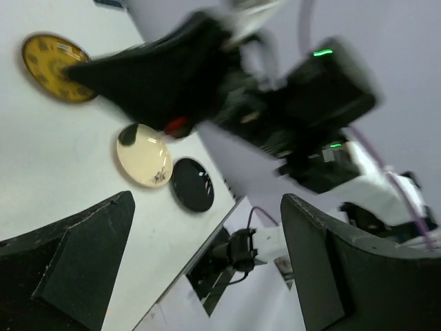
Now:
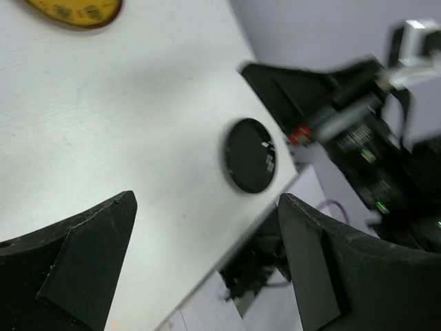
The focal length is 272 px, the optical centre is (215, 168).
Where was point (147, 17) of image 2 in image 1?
hidden
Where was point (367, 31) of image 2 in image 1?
hidden
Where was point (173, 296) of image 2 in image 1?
[152, 292]
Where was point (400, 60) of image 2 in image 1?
moved
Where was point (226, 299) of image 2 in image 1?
[195, 296]
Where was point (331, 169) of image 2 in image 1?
[256, 192]
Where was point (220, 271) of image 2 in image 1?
[186, 274]
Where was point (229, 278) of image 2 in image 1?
[194, 281]
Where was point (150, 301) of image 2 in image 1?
[135, 295]
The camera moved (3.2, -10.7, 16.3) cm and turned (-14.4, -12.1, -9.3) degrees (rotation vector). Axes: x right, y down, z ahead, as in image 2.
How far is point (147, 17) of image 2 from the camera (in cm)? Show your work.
In image 1: hidden, so can't triangulate
Depth by eye ~ 42.7 cm
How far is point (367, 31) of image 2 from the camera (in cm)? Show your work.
In image 1: hidden, so can't triangulate
Depth by eye ~ 48.7 cm
